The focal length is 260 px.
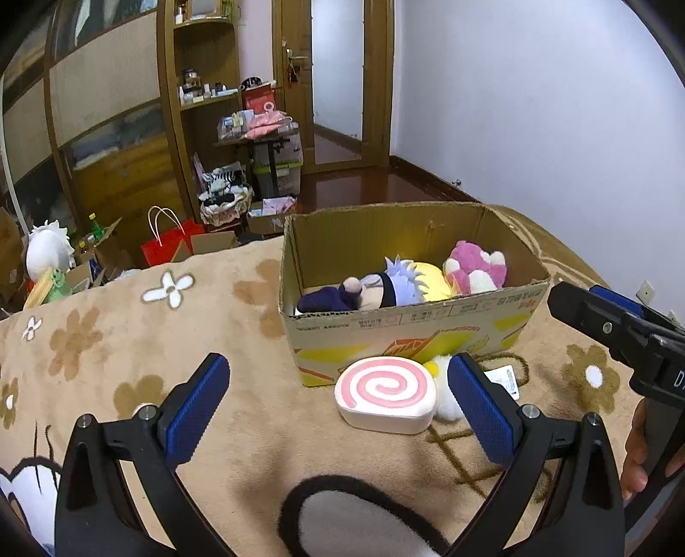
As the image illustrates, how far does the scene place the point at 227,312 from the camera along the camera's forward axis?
1.048 ft

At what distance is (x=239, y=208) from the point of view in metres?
1.161

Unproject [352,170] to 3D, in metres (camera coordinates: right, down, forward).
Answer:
(0.112, -0.903, 2.058)

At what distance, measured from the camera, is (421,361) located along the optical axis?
0.771 ft

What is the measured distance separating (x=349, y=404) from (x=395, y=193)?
1.723m

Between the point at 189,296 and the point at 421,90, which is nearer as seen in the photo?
the point at 189,296

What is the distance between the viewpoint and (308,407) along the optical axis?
9.01 inches

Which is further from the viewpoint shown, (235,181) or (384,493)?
(235,181)

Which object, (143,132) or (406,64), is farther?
(406,64)

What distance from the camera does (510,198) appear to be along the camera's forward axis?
3.852ft

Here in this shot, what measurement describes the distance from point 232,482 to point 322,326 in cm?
16.6

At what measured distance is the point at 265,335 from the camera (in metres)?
0.292

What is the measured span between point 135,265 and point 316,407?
1.292m

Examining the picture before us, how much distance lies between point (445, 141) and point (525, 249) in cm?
162.7

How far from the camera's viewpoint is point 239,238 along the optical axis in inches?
41.35

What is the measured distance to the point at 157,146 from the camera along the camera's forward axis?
0.933 meters

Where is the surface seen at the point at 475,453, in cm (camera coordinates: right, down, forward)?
(12.5, 15.9, 18.0)
